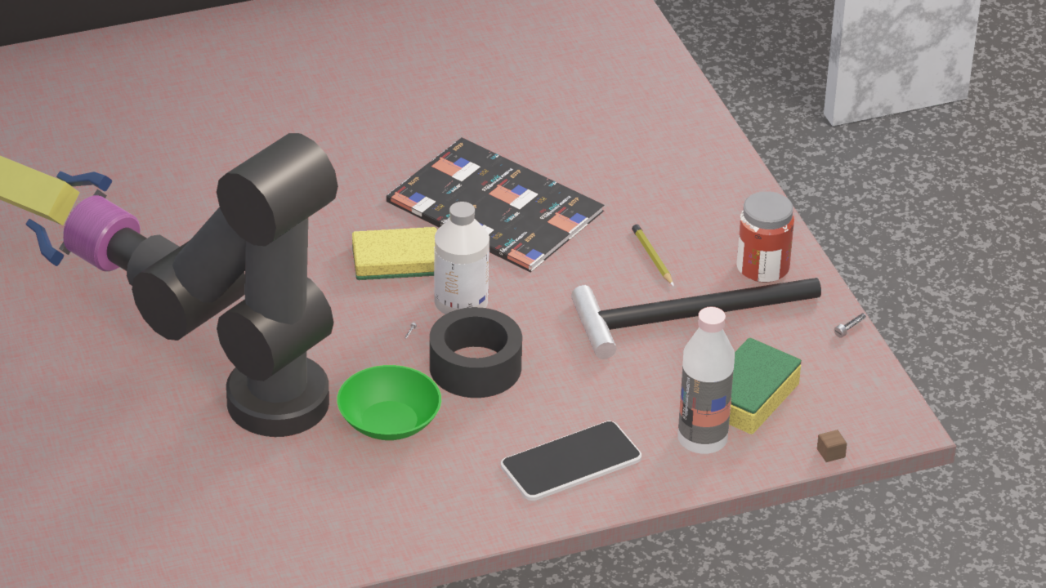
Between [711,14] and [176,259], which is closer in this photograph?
[176,259]

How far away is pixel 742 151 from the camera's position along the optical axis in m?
4.240

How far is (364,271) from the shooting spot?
13.160 ft

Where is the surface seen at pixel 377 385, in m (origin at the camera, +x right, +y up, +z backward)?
(-0.173, -0.109, -3.843)

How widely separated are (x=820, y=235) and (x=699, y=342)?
1.729 meters

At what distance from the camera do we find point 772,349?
3.877 meters

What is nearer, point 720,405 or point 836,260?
point 720,405

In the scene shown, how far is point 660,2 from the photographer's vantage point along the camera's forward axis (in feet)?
19.402

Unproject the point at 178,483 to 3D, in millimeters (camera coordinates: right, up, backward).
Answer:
(-396, -218, -3732)

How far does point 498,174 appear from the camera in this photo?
13.696ft

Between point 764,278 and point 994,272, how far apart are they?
1.397 metres

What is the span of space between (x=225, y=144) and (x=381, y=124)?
0.208 m

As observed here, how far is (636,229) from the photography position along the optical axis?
13.430 ft

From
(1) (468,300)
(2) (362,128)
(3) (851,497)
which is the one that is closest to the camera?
(1) (468,300)

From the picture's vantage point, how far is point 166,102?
14.095ft

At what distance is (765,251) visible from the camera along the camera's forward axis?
3.994 metres

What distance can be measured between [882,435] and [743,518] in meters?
1.071
